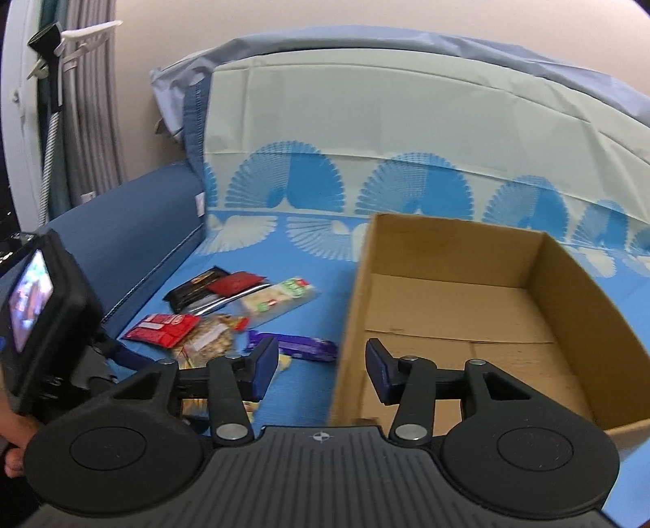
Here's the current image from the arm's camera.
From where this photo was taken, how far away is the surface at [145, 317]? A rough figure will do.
41 cm
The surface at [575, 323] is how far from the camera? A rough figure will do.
27 cm
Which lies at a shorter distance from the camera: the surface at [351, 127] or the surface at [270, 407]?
The surface at [270, 407]
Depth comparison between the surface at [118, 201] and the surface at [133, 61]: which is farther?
The surface at [133, 61]
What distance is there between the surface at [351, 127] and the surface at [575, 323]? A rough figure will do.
56 cm
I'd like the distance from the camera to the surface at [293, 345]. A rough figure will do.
35 cm
